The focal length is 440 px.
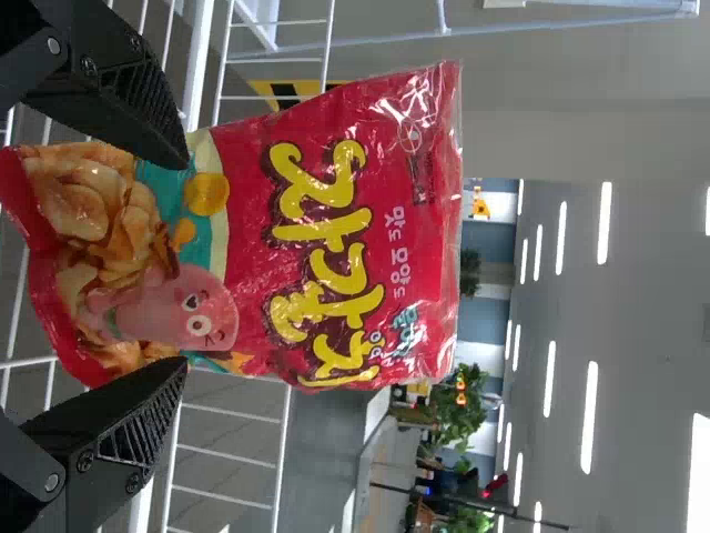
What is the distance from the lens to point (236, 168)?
188 mm

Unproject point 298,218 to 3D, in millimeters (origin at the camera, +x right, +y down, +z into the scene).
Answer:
(-24, -19, 188)

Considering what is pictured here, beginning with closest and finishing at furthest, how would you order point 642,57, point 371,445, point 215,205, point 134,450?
point 134,450 < point 215,205 < point 642,57 < point 371,445

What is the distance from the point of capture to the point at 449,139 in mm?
213

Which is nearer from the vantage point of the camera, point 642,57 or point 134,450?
point 134,450

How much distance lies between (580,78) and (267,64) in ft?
3.19

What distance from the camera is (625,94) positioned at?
46.22 inches

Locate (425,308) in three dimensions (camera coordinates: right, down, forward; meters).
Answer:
(0.036, 0.023, 0.223)

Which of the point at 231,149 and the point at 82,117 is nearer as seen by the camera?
the point at 82,117

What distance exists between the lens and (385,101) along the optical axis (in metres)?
0.20

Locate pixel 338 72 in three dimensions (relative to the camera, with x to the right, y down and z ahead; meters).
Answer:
(-0.049, -0.612, 1.402)

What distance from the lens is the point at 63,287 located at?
0.672ft

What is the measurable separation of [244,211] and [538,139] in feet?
4.92

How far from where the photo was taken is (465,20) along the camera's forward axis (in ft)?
4.31

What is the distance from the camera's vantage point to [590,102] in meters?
1.20

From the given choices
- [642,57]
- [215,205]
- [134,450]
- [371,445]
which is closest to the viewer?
[134,450]

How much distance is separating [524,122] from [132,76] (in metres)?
1.40

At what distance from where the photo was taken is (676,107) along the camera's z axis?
116.8 centimetres

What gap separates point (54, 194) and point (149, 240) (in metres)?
0.04

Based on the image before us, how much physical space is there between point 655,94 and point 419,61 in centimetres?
65.2

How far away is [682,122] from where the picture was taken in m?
1.24

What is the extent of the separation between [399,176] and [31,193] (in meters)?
0.16

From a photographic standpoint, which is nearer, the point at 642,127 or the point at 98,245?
the point at 98,245
